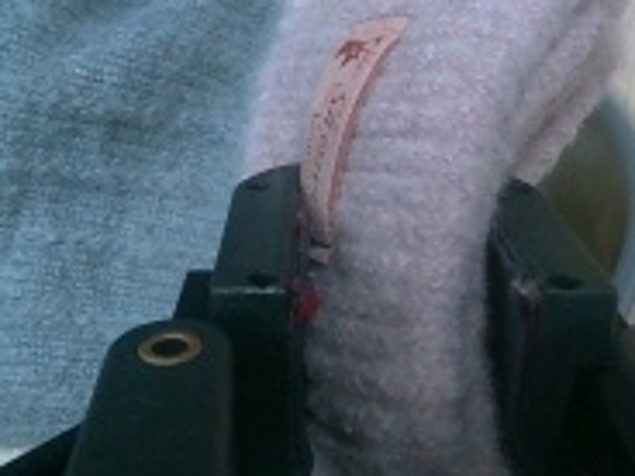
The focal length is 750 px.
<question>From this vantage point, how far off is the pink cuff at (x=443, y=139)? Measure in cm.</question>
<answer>9</answer>
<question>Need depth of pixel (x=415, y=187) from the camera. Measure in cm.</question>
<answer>9</answer>
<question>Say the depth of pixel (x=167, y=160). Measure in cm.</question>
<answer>12</answer>
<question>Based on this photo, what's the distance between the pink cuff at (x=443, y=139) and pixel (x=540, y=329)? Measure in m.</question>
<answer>0.03</answer>
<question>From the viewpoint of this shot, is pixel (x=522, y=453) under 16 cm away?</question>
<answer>Yes</answer>
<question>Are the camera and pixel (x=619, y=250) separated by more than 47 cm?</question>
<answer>No</answer>
